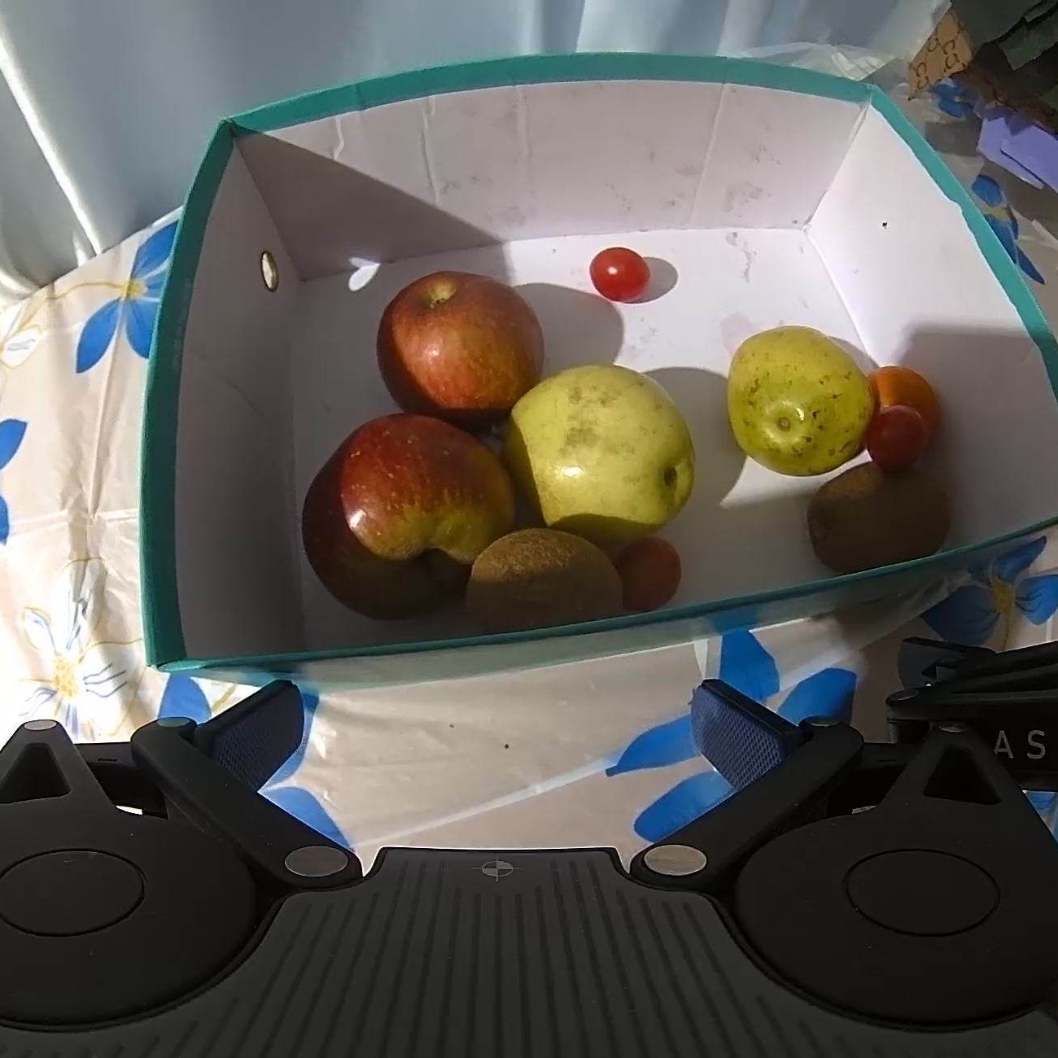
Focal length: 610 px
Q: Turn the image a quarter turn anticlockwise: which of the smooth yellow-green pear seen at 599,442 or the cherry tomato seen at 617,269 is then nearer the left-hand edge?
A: the cherry tomato
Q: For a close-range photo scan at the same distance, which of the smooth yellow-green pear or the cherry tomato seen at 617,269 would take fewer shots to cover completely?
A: the cherry tomato
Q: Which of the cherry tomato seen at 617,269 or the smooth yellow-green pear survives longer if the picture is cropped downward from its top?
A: the smooth yellow-green pear
